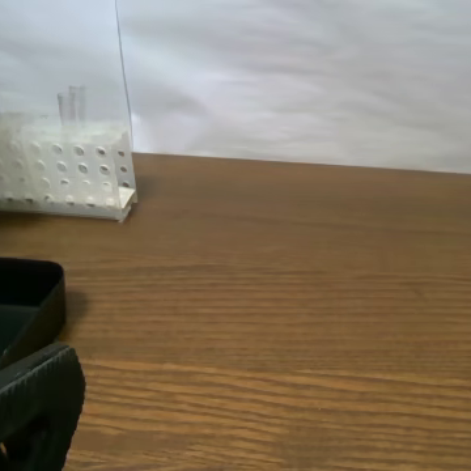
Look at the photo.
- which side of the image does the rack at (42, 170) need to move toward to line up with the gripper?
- right
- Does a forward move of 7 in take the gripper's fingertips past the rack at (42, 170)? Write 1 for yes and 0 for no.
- 0
